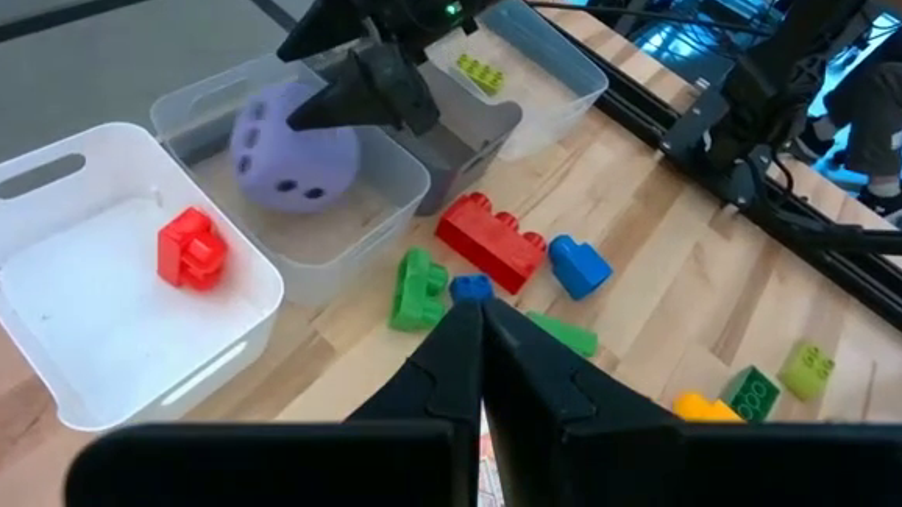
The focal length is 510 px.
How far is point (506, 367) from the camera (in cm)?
7.9
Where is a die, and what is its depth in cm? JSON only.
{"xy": [303, 156], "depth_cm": 37.2}
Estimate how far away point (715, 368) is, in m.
0.479
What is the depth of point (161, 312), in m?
0.377
